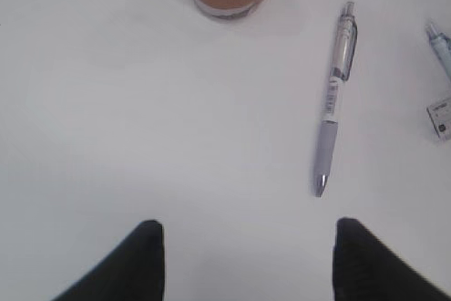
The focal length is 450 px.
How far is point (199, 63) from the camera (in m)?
0.301
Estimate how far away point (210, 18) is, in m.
0.306
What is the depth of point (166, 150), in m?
0.291
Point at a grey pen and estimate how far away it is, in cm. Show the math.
Position in the image: (343, 53)
Endpoints: (318, 196), (352, 3)
Apparent size = sqrt((352 - 318)**2 + (196 - 3)**2) = 196 px
True size ~ 14.2 cm
Depth = focal length * true size / apparent size = 450 * 14.2 / 196 = 32.6 cm
